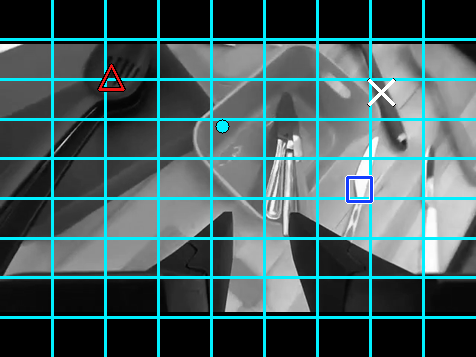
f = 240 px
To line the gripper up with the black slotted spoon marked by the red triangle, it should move 16.9 cm to the left and 7.3 cm up.
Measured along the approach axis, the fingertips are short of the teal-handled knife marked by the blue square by 22.5 cm.
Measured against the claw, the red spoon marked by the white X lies right.
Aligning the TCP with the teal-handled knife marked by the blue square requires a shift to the right.
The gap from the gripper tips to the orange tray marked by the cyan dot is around 20.9 cm.
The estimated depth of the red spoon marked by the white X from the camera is 38.1 cm.
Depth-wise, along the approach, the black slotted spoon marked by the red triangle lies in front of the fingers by 22.3 cm.
